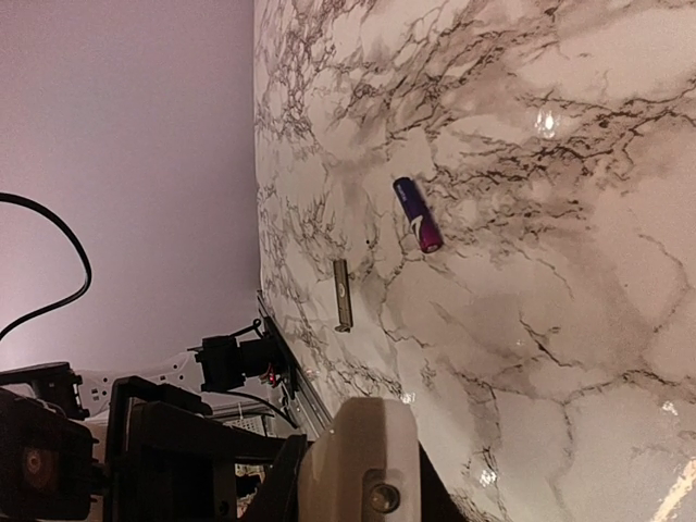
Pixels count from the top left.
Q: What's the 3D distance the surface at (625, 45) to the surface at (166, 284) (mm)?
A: 800 millimetres
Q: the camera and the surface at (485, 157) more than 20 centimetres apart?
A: No
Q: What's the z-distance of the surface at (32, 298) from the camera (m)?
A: 0.61 metres
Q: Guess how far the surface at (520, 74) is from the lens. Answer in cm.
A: 12 centimetres
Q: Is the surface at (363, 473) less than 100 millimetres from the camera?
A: Yes
